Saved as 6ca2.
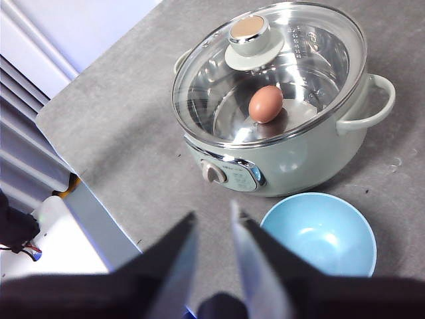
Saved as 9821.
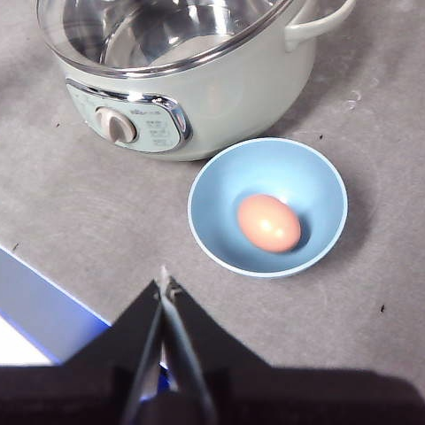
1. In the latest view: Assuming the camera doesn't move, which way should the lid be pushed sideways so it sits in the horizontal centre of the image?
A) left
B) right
B
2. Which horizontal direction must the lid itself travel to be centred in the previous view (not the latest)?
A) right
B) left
B
